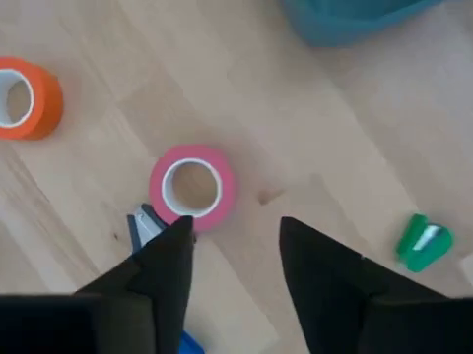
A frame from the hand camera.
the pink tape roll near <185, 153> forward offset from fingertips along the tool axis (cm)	12
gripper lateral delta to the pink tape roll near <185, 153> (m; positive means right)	-0.03
